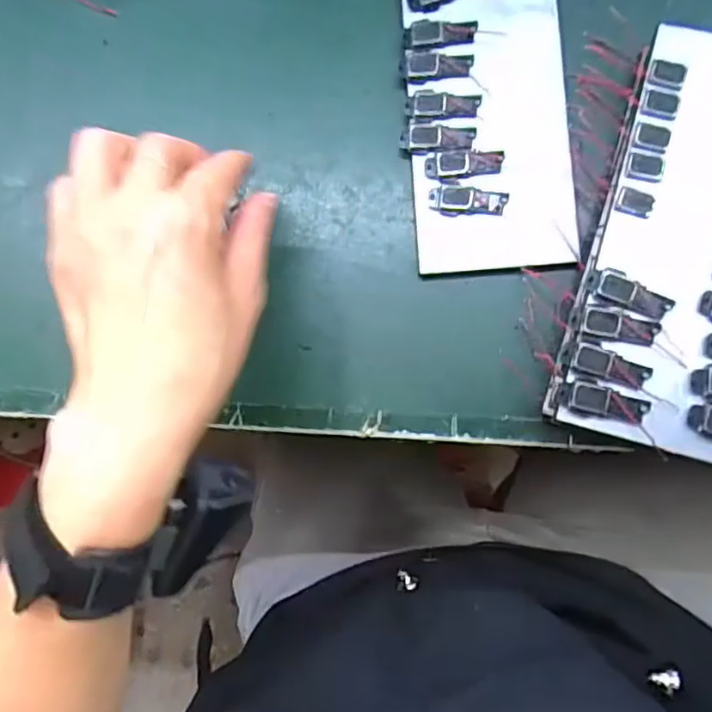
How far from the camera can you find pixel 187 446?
24.9 centimetres

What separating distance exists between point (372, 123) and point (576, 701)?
28.8cm

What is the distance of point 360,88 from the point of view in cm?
34.6

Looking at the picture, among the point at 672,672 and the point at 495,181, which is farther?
the point at 495,181

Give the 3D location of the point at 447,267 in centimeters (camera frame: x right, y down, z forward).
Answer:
(4.7, -4.6, 32.5)

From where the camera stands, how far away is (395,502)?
0.487m

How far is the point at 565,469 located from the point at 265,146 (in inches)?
12.80

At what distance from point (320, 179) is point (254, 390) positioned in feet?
0.394

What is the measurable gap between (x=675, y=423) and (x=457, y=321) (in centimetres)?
11.1

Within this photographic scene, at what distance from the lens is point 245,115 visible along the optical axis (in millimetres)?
356

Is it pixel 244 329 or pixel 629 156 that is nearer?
pixel 244 329

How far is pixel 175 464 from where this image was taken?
0.812 feet

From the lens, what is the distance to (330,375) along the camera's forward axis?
0.332 meters

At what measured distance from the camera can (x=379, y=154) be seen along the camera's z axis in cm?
34.1

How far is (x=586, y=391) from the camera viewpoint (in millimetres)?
290

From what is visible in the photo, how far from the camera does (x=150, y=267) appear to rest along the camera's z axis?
23.4 centimetres

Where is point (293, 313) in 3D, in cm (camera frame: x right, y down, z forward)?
(-3.3, -2.3, 33.9)

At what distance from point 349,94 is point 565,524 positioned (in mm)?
343

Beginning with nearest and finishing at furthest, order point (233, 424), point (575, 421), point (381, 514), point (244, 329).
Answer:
point (244, 329) < point (575, 421) < point (233, 424) < point (381, 514)

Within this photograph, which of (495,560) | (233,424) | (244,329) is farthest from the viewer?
(495,560)

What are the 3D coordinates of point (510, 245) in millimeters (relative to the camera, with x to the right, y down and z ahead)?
(78, -56, 320)
